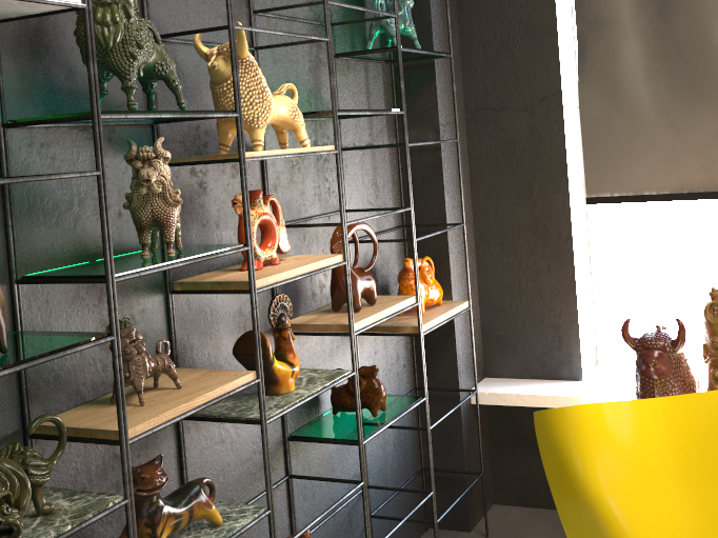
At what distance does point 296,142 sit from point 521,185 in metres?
1.21

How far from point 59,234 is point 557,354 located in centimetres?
237

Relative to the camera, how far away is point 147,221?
7.04ft

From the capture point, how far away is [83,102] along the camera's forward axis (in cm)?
224

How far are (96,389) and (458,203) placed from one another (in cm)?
197

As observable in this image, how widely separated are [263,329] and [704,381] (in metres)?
1.89

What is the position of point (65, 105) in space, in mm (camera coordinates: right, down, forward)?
(-683, -382, 2193)

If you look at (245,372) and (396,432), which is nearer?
(245,372)

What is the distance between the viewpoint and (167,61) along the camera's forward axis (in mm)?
2177

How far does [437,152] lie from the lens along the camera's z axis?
12.3 feet

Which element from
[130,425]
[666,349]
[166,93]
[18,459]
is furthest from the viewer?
[666,349]

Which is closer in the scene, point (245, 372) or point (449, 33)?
point (245, 372)

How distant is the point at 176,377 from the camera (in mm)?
2303

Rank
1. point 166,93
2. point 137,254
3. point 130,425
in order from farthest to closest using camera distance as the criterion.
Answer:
point 166,93
point 137,254
point 130,425

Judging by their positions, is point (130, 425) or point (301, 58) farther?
point (301, 58)

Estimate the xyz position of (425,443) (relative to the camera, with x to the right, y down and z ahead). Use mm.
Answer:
(282, 722, 3972)

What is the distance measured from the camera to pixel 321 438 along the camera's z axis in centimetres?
299

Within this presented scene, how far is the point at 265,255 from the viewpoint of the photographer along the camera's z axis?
2651 millimetres

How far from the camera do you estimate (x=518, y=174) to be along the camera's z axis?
12.8ft

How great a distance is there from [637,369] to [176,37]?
6.08 feet

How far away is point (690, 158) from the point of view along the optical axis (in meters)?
3.58

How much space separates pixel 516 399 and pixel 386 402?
0.79 meters

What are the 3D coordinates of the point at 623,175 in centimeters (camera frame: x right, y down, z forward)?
(107, -38, 370)
